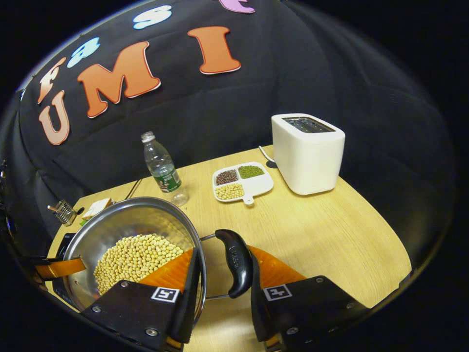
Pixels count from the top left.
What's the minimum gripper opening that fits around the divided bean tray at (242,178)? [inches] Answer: Around 6.2 in, I'd say.
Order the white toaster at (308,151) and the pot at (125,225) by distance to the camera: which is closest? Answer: the pot
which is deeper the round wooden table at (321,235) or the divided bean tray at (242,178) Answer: It would be the divided bean tray.
